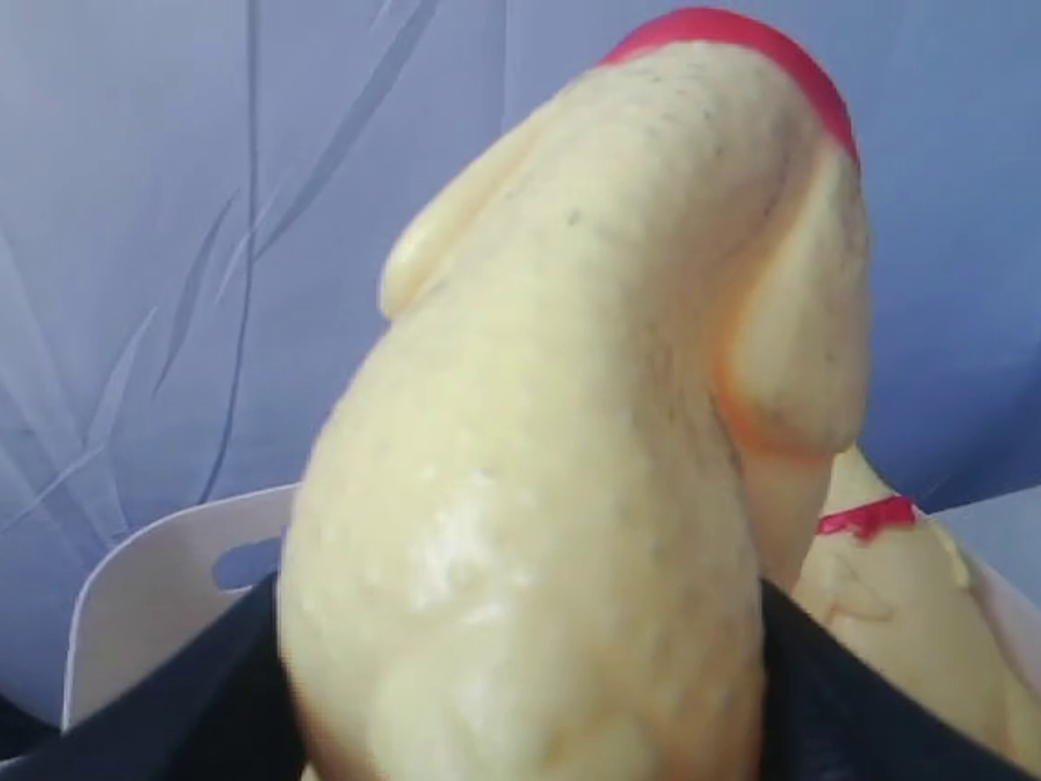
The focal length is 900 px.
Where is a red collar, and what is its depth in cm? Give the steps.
Position in the image: (870, 519)
Edges: (827, 534), (914, 507)
Span in pixels = sqrt((914 - 827)**2 + (534 - 507)**2) = 91 px
Real span ~ 3.7 cm
Distance from the camera = focal length * real span / span in pixels = 900 * 3.7 / 91 = 36.6 cm
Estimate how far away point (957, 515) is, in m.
0.650
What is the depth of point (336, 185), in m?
0.489
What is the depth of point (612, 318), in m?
0.093
